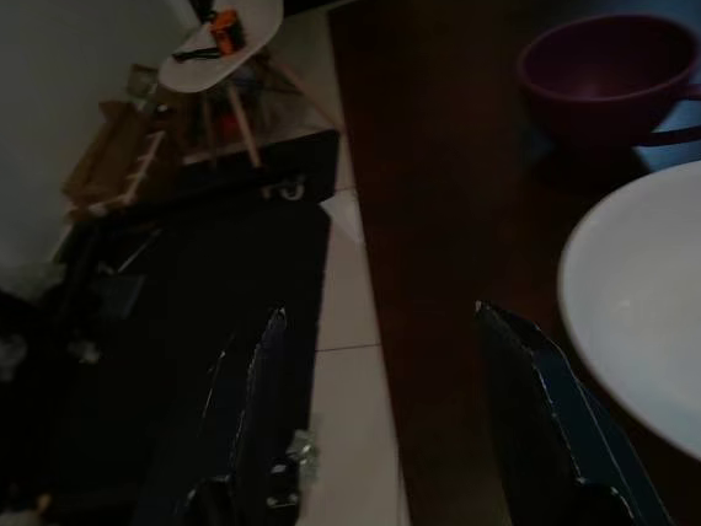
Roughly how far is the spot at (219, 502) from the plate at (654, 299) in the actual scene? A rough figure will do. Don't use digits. Two hundred thirty-three millimetres
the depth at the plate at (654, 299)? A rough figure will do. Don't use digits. Two hundred thirty-five millimetres
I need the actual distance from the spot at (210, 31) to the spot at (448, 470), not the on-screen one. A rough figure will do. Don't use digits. One thousand two hundred seventy-five millimetres
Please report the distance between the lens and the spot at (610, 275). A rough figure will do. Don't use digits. Two hundred thirty-four millimetres
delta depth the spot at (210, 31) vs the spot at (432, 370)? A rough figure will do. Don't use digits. Nine hundred seventy-six millimetres
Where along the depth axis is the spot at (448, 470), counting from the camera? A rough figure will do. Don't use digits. Two hundred twenty millimetres
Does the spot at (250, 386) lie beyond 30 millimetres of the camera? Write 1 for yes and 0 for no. 1
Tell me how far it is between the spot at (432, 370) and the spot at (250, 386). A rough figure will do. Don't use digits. One hundred eighty-eight millimetres
